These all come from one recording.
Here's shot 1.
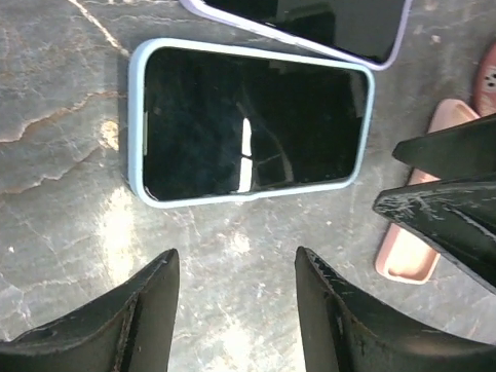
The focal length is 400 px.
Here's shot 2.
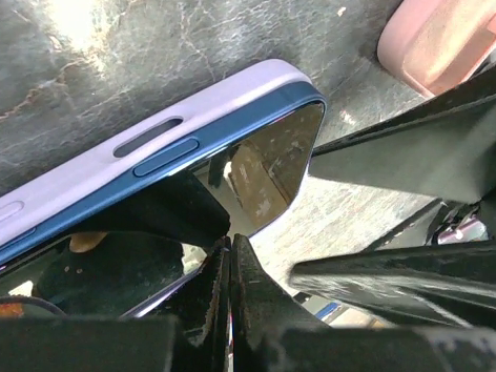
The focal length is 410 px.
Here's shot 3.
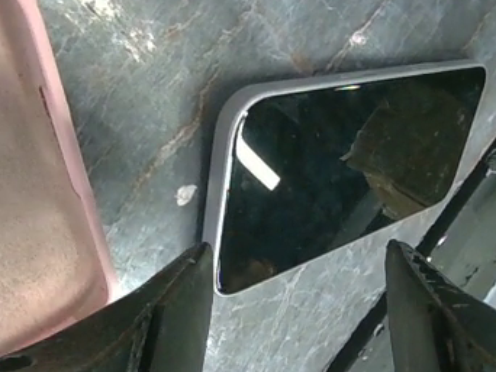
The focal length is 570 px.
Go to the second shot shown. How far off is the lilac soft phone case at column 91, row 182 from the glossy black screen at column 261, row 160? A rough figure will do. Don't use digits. Five centimetres
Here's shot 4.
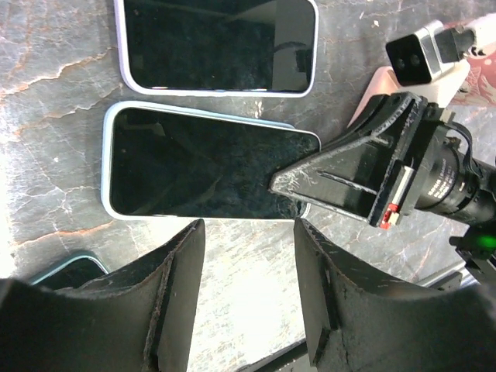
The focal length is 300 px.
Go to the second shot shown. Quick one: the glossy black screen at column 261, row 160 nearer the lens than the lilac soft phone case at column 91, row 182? No
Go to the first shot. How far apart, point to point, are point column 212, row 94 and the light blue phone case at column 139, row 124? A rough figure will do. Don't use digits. Four centimetres
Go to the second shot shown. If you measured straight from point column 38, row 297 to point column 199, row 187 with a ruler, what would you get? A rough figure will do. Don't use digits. Five centimetres
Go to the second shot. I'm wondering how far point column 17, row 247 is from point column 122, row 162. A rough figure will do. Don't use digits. Three centimetres
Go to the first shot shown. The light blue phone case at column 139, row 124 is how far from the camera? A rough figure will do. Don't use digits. Seventeen centimetres
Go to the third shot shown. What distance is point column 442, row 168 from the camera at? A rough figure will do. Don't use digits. Twenty-five centimetres
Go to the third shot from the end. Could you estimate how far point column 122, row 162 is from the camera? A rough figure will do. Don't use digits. Nine centimetres
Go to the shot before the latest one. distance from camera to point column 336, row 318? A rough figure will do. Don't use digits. Twenty-seven centimetres
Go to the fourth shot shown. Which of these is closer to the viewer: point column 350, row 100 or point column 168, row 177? Point column 168, row 177
